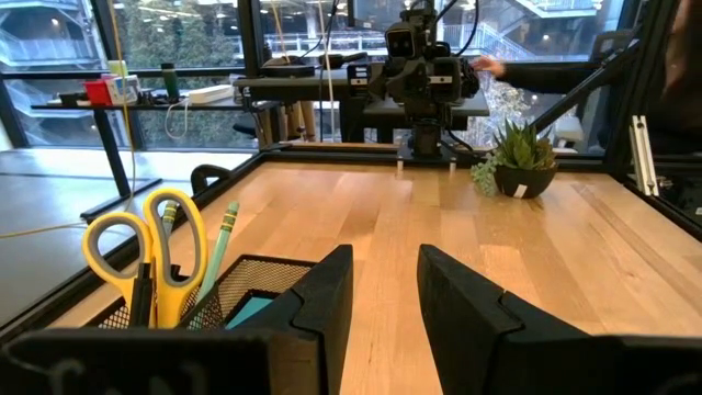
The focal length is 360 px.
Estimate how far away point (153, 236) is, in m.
0.225
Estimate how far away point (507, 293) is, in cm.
7.5
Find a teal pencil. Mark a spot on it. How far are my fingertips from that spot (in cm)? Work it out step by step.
Where the fingertips would meet: at (387, 264), depth ≈ 11.0 cm
Teal pencil: at (233, 210), depth ≈ 24.7 cm
Ahead = object depth - fingertip depth = 24.7 - 11.0 = 13.7 cm
Right of the fingertips ≈ -9.4 cm
Down from the fingertips ≈ -1.3 cm
Straight-line distance = √(ahead² + right² + down²) = √(13.7² + (-9.4)² + (-1.3)²) = 16.7 cm
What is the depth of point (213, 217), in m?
0.555
